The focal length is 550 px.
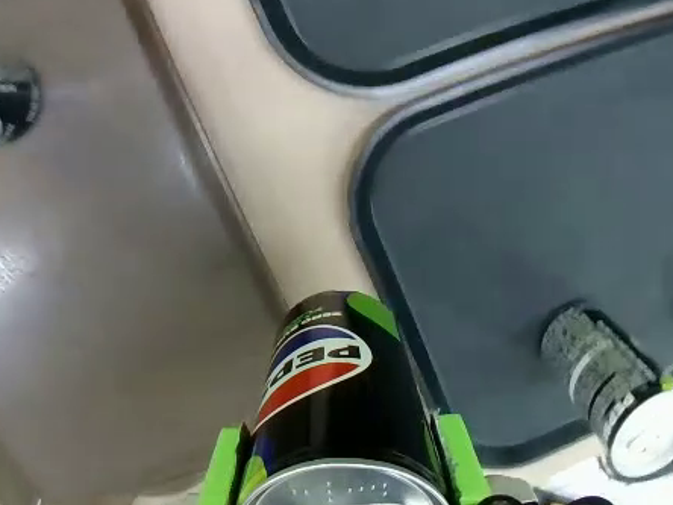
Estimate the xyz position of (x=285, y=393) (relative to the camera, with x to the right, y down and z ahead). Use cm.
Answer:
(-1.6, 4.3, 16.5)

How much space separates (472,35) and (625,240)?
0.534ft

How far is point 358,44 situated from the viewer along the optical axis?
27.9cm

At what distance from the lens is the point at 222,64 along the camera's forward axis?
27.9 cm

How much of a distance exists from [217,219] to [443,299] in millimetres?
142

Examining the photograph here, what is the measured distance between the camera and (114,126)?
285 mm

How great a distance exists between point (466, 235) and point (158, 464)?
0.26 meters

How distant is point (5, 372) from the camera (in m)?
0.33

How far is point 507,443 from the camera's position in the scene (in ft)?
1.20

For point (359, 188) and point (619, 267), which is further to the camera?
point (619, 267)

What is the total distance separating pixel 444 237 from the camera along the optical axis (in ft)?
1.03

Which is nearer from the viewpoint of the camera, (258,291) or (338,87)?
(338,87)

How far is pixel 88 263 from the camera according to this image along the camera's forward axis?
308 mm

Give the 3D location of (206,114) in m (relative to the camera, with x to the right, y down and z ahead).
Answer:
(-0.070, -0.075, 0.287)

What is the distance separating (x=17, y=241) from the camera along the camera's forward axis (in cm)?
30.1

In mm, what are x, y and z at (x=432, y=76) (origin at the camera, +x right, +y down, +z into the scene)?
(52, -96, 286)

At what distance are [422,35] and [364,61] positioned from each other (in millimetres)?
35

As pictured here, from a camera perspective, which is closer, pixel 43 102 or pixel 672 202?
pixel 43 102

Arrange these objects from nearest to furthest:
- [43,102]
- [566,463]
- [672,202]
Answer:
[43,102] → [672,202] → [566,463]

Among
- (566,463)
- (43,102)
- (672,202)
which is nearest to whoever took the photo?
(43,102)

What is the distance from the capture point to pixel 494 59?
0.935ft

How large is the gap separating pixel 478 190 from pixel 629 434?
0.16 meters

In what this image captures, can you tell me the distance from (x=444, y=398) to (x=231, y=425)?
143mm
